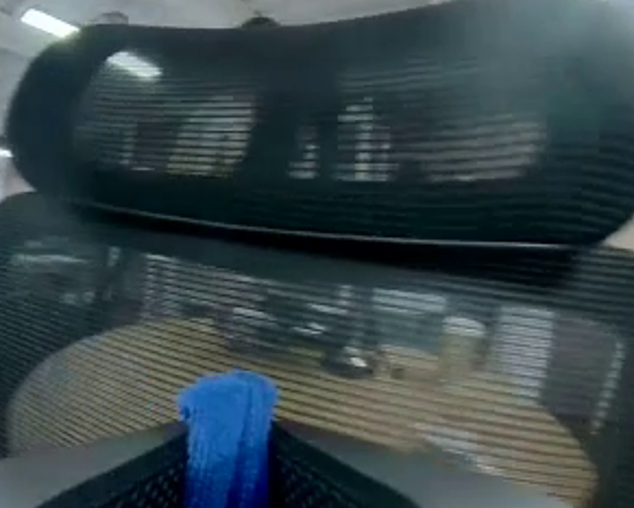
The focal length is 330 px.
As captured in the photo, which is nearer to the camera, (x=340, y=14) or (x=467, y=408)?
(x=467, y=408)

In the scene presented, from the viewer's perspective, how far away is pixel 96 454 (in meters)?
0.058

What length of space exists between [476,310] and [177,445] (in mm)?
138

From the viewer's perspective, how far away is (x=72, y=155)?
18.3 centimetres

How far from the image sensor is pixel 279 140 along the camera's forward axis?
170 millimetres

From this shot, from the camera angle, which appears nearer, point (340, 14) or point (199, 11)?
point (199, 11)

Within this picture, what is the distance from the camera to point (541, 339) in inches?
5.77

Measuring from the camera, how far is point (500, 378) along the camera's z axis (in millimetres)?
151

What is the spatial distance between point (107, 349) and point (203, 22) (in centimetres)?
282.9

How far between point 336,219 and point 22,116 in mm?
226

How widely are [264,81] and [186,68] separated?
0.191 ft

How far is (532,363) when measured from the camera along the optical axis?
5.81 inches

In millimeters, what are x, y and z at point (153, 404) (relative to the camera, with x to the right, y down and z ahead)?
(-96, 93, 172)

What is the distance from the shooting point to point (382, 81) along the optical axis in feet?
0.507

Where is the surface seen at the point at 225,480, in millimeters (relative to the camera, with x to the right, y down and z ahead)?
(-23, 64, 78)

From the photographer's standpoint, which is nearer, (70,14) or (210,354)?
(210,354)

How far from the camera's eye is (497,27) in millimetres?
135

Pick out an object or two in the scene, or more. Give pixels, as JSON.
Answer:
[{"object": "mesh", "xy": [410, 363]}]
